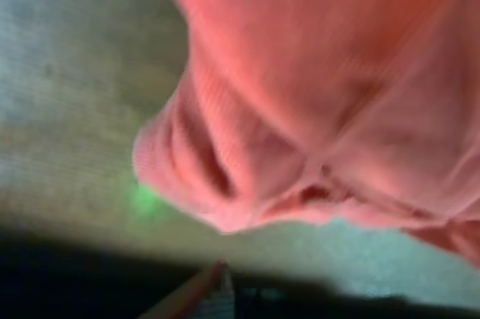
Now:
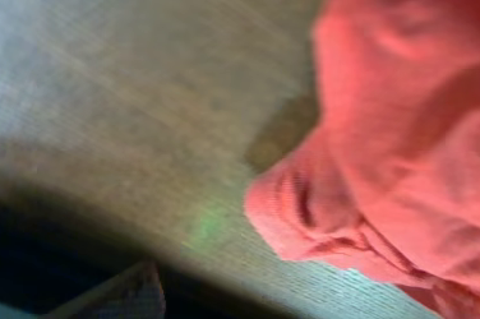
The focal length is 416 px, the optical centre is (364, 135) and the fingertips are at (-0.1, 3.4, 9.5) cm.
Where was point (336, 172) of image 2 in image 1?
[247, 108]
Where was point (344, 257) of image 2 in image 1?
[316, 211]
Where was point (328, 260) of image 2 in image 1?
[298, 217]
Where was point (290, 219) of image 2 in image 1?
[203, 186]
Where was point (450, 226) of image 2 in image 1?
[462, 155]
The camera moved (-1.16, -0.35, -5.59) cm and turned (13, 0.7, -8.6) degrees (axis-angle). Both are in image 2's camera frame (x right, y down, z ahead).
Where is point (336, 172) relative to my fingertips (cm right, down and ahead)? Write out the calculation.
Match in image 1: (247, 108)
Lens distortion: small
Without the rotation = (247, 108) rotated by (-13, -0.7, 8.6) degrees = (239, 185)
Shift in x = 239 - 336 = -97 px
Pixels from centre = 239 - 364 = -125 px
Depth = (focal length × move right - pixels from centre × move ahead) / shift = (416 × (-1.16) - (-125) × (-5.59)) / (-97) = (-482.56 - 698.75) / (-97) = -1181.31 / (-97) = 12.2 cm
Right of the camera = (x - centre x) × depth / focal length = (336 - 364) × 12.2 / 416 = -0.8 cm
Down from the camera = (y - centre y) × depth / focal length = (172 - 135) × 12.2 / 416 = 1.1 cm
Offset = (right, down, depth) - fingertips = (-0.8, 1.1, 12.2) - (-0.1, 3.4, 9.5) = (-0.7, -2.3, 2.7) cm
Would the fingertips close on that exact spot? no
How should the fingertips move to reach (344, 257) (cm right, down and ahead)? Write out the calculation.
Match in image 1: (316, 211)
Lens distortion: small
Without the rotation = (316, 211) rotated by (-13, -0.7, 8.6) degrees = (288, 305)
Shift in x = 288 - 344 = -56 px
Pixels from centre = 288 - 364 = -76 px
Depth = (focal length × move right - pixels from centre × move ahead) / shift = (416 × (-1.16) - (-76) × (-5.59)) / (-56) = (-482.56 - 424.84) / (-56) = -907.4 / (-56) = 16.2 cm
Right of the camera = (x - centre x) × depth / focal length = (344 - 364) × 16.2 / 416 = -0.8 cm
Down from the camera = (y - centre y) × depth / focal length = (257 - 135) × 16.2 / 416 = 4.8 cm
Offset = (right, down, depth) - fingertips = (-0.8, 4.8, 16.2) - (-0.1, 3.4, 9.5) = (-0.7, 1.4, 6.7) cm
Would the fingertips close on that exact spot? no
